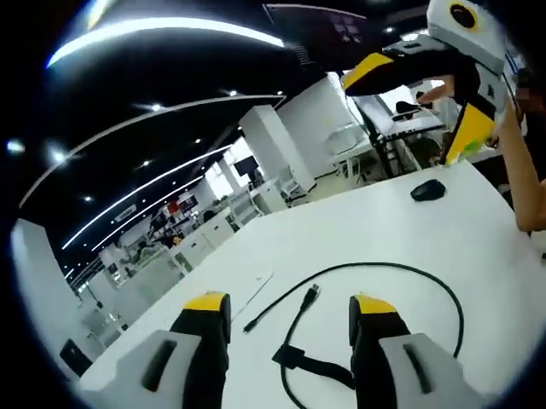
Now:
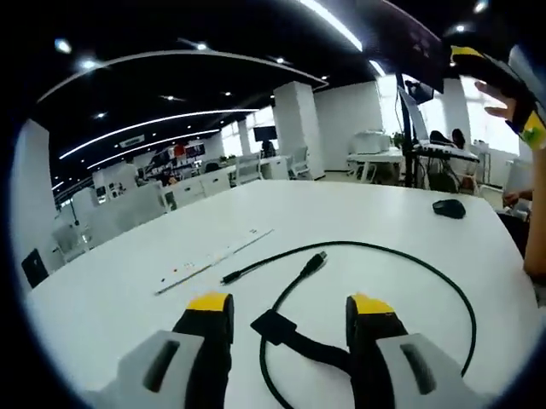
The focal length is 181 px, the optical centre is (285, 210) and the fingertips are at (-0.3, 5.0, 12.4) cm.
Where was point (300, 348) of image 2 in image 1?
[310, 368]
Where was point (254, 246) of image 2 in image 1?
[262, 293]
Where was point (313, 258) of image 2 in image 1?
[307, 293]
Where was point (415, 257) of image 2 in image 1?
[406, 265]
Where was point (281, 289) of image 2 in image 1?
[288, 325]
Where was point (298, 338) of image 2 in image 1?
[307, 361]
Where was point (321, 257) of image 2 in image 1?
[314, 290]
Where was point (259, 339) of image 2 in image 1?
[279, 368]
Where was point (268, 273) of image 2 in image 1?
[276, 315]
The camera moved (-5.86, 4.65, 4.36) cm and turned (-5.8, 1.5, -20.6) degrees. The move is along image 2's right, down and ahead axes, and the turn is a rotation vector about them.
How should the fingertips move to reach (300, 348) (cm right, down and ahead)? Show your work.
Match in image 1: (310, 368)
Lens distortion: too large to triangulate
Depth by eye ≈ 13.9 cm
Right of the camera ≈ 1.5 cm
Down from the camera ≈ 13.7 cm
From the fingertips = (right, down, depth) − fingertips = (1.5, 13.7, 13.9) − (-0.3, 5.0, 12.4) = (1.8, 8.7, 1.5) cm
Is that point where the fingertips would close? no
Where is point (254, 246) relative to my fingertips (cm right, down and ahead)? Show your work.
Match in image 1: (262, 293)
Lens distortion: too large to triangulate
Depth by eye ≈ 35.0 cm
Right of the camera ≈ -6.1 cm
Down from the camera ≈ 7.2 cm
From the fingertips = (right, down, depth) − fingertips = (-6.1, 7.2, 35.0) − (-0.3, 5.0, 12.4) = (-5.8, 2.2, 22.6) cm
Is that point where the fingertips would close? no
